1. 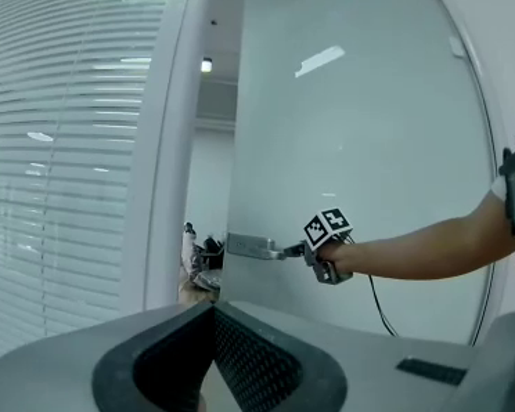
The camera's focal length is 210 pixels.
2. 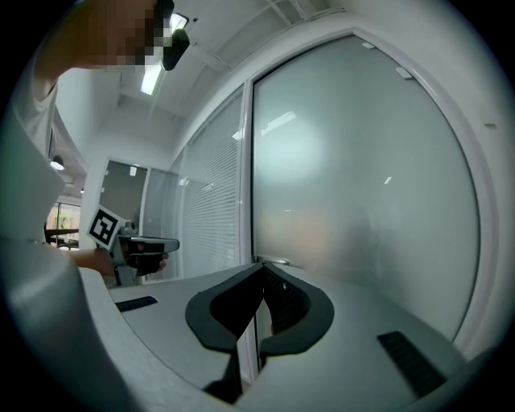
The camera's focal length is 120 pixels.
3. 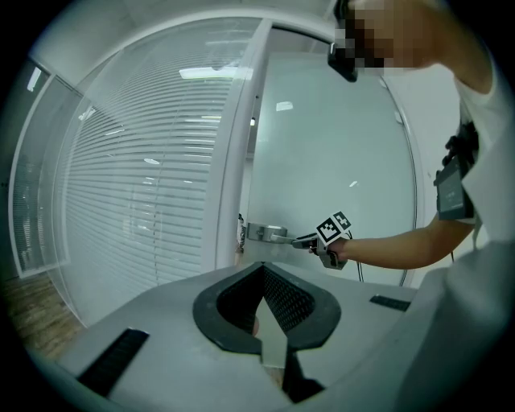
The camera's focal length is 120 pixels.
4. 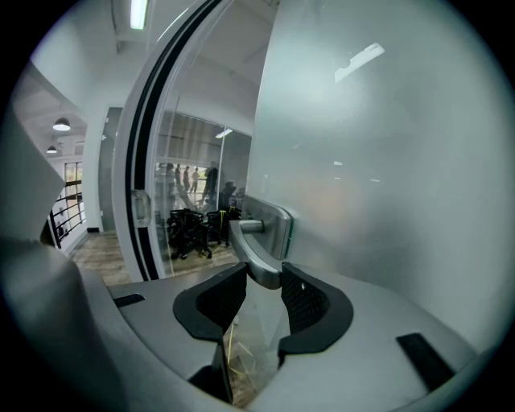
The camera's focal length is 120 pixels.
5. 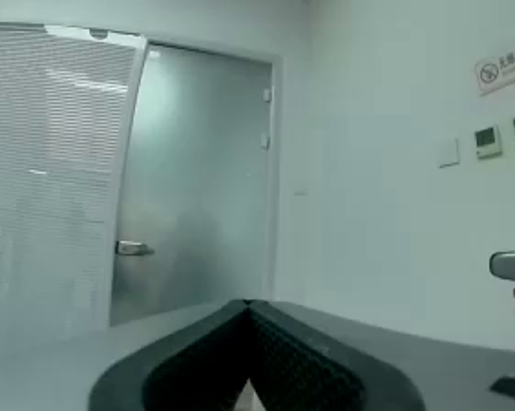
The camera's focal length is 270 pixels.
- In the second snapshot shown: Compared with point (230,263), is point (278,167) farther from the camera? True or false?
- false
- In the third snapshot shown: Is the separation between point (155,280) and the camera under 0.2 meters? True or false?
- false
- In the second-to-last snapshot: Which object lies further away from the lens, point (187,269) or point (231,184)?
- Farther: point (231,184)
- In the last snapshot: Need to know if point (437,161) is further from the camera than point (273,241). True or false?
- false
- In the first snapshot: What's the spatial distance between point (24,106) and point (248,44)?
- I'd say 0.98 meters.
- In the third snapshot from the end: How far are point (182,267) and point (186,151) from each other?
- About 0.37 meters apart.
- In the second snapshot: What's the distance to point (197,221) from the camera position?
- About 0.88 meters.
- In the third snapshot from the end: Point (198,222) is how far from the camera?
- Close to 0.33 meters.
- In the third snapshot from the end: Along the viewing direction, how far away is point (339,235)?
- 0.29 meters, roughly.
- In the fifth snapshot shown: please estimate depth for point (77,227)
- Its depth is about 1.27 meters.
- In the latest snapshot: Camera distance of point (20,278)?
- 1.15 meters.
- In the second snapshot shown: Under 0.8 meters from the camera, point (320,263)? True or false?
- true
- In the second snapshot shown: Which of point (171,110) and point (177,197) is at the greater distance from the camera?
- That's point (171,110).
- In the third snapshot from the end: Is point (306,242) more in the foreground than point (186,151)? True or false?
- false
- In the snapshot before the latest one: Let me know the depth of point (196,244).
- Approximately 1.49 meters.
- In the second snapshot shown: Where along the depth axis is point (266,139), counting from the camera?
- It's 0.56 meters away.
